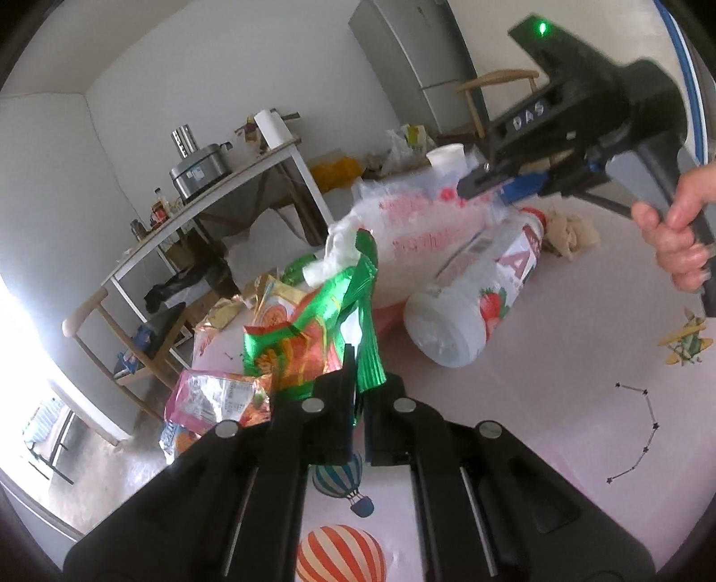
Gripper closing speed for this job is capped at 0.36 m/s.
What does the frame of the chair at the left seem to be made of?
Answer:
It seems to be made of wood.
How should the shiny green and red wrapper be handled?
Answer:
Pinch it gently
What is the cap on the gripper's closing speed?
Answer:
The closing speed is capped at 0.36 m/s.
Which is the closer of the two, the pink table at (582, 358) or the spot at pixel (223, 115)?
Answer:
the pink table at (582, 358)
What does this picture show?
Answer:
A black gripper holds a shiny green and red wrapper over a pale table with snack packets, plastic bags and a bottle lying on its side, while a hand holds another black device at the right and a room with a side table, chairs and a fridge is behind.
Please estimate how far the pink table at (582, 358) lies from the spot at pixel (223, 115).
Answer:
2442 mm
